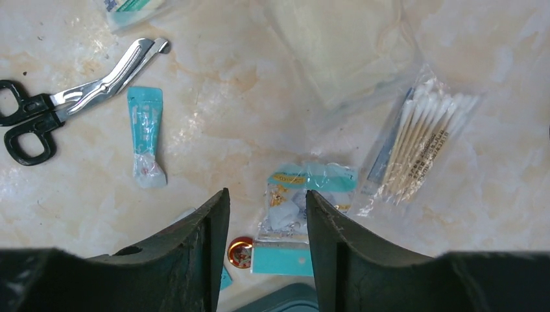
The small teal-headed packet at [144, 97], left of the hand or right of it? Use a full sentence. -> For alignment with the small teal-headed packet at [144, 97], the direction of travel is left.
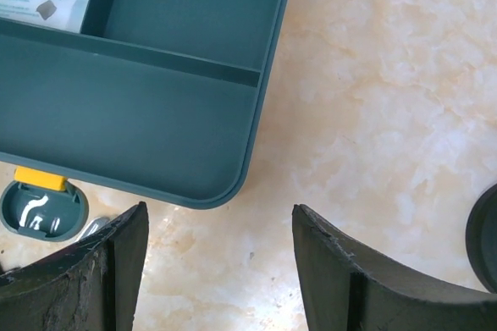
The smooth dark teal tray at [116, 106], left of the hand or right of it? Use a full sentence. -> For alignment with the smooth dark teal tray at [116, 106], the direction of travel is left.
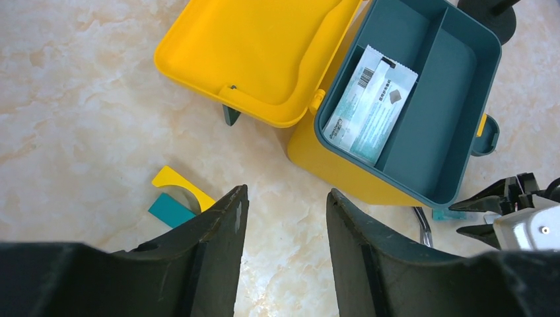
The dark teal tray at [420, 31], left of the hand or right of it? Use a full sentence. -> For alignment with the dark teal tray at [420, 31], the direction of travel is right.
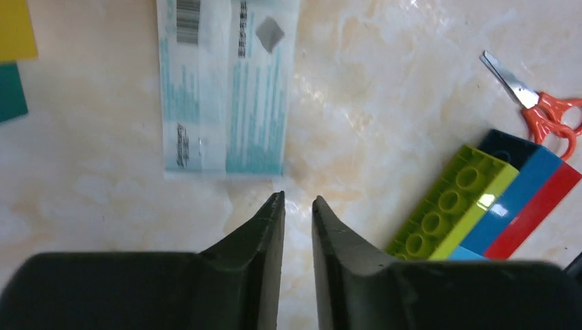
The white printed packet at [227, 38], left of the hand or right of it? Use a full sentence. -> For alignment with the white printed packet at [227, 38], the direction of travel is left.
